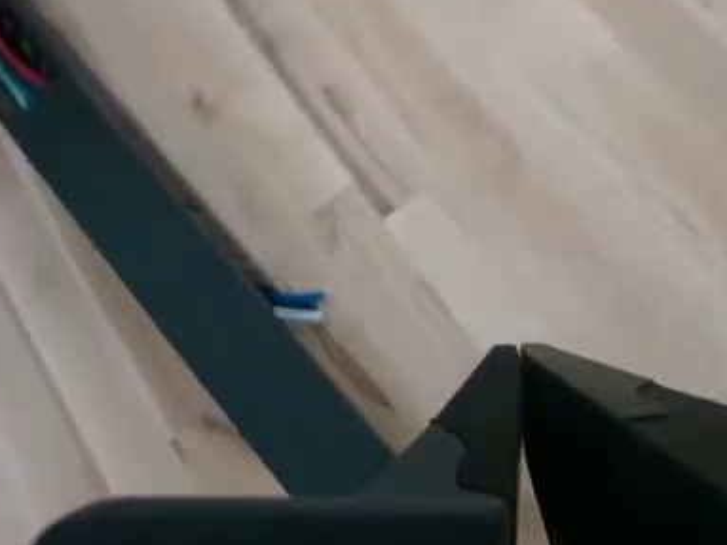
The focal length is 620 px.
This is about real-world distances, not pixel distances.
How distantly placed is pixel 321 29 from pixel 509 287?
0.208 metres

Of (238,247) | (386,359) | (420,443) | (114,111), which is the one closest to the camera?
(420,443)

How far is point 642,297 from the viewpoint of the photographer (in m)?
0.316

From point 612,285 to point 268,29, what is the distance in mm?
274

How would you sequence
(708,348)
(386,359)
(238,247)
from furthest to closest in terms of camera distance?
(238,247), (386,359), (708,348)

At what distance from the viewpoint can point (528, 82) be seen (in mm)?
355

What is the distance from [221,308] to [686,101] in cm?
29.8

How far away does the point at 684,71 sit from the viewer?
329mm

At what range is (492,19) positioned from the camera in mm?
369

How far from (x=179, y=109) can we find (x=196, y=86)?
0.019 metres

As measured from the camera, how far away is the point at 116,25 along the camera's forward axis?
1.471ft

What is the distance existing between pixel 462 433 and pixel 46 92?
1.498ft

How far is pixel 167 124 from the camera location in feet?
1.384

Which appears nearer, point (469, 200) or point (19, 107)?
point (469, 200)

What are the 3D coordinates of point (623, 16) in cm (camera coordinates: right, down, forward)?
(15.5, -15.4, 34.5)

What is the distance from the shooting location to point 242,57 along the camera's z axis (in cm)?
41.5

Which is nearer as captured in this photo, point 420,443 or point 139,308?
point 420,443

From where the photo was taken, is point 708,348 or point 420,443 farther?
point 708,348

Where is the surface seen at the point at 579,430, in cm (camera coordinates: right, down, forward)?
(2.5, 1.9, 6.9)

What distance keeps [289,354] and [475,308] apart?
11.0 cm

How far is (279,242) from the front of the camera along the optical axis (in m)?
0.384

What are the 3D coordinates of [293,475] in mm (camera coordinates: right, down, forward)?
(-37, 113, 353)

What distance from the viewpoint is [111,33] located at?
44.9 centimetres
